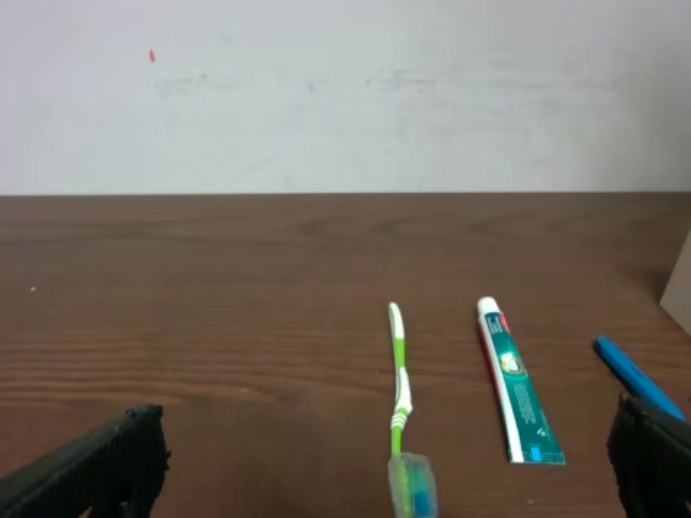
1. is the camera less than 11 inches away from the spot at [130, 29]
(Y/N)
N
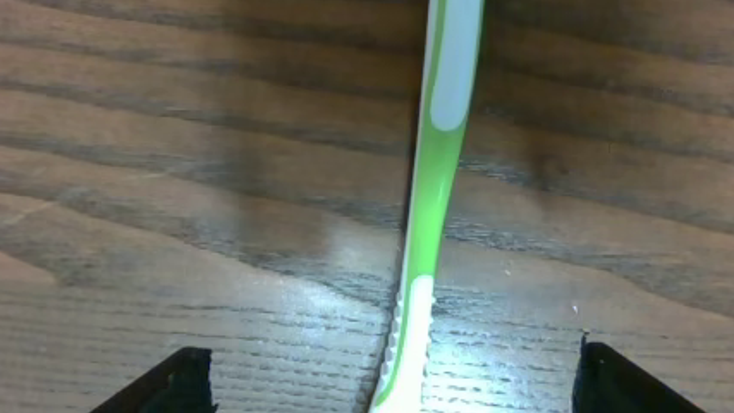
2. is the camera less than 11 inches away from the spot at [519, 272]
(Y/N)
Y
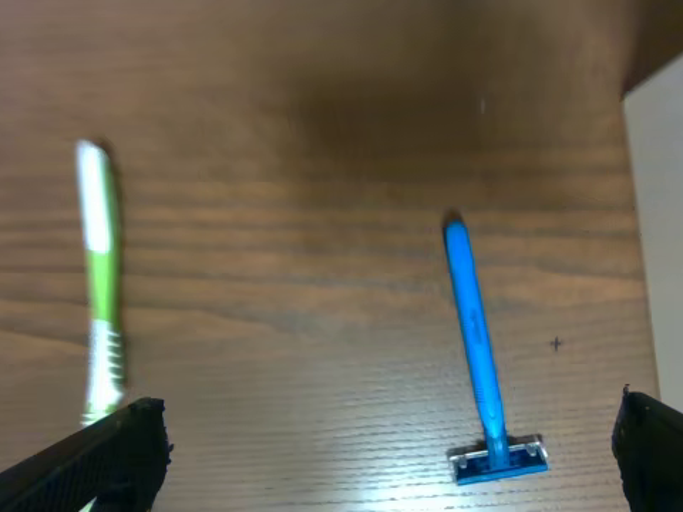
3. is the camera less than 19 inches away from the spot at [57, 117]
(Y/N)
Y
